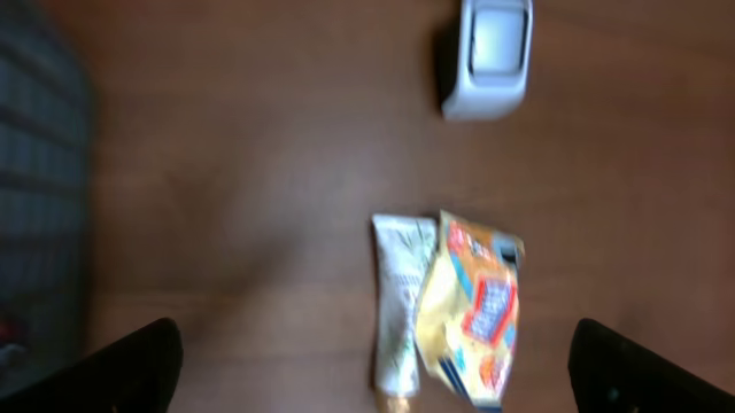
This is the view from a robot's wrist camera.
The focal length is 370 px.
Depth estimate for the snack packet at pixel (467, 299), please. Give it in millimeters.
Somewhere near 426 mm.

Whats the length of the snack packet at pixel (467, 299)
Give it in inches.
Probably 7.4 in.

